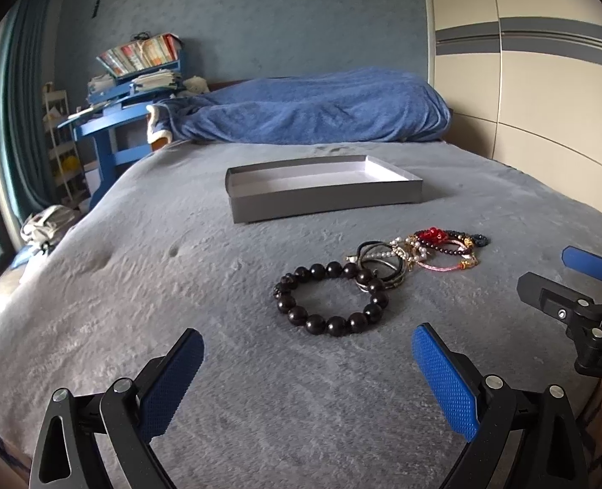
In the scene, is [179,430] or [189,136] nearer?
[179,430]

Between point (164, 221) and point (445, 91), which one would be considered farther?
point (445, 91)

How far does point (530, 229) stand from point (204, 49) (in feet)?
6.677

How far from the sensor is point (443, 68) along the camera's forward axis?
150.7cm

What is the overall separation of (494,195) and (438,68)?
1.910m

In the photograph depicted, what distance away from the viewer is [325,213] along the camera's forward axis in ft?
1.144

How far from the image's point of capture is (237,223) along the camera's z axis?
33.5 centimetres

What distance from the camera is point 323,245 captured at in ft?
0.913

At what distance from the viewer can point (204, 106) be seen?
1132mm

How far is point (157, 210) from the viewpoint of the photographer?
1.275 ft

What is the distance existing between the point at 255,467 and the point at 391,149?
90.6cm

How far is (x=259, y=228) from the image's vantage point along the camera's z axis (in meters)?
0.320

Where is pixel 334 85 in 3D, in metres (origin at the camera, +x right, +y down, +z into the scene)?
(0.162, -0.819, 1.145)

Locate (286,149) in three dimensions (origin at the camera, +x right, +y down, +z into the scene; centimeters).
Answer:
(-4.6, -30.0, 78.7)

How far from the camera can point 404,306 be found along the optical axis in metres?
0.190

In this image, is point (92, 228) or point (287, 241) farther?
point (92, 228)

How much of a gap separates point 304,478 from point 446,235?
0.277 metres
